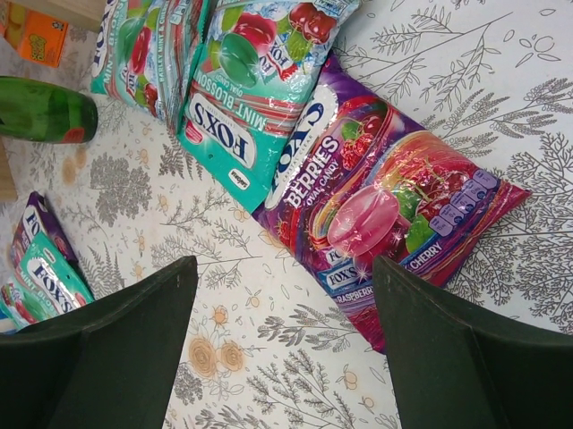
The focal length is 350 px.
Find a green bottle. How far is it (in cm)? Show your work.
Location: (38, 111)
Opposite edges: (43, 141), (50, 84)
Size in the image = √((50 − 43)² + (141 − 84)²) = 57 px
Actual size ≈ 6.4 cm
Depth = focal length × actual size / size in the image = 350 × 6.4 / 57 = 39.3 cm
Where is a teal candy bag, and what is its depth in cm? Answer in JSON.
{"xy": [263, 55], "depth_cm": 24.2}
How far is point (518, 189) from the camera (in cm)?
17.5
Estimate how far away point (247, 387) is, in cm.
31.7
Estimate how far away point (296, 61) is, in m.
0.229
